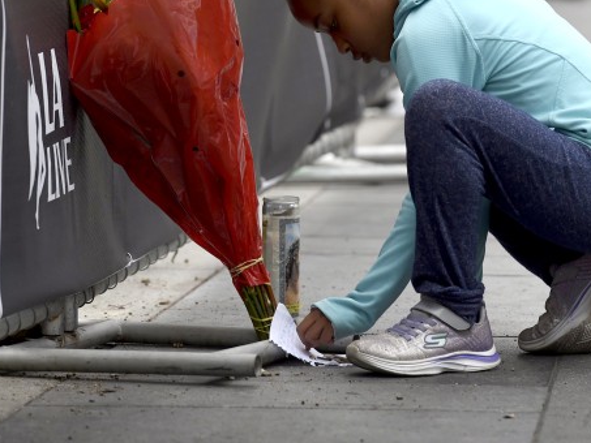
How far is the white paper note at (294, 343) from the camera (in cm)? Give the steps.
Edges: (277, 304), (350, 364)
True span ≈ 21.3 cm
Span in pixels = √((350 - 277)² + (364 - 304)²) = 94 px
Focal length ≈ 3330 px
Depth = focal length · true span / span in pixels = 3330 · 21.3 / 94 = 754.6 cm
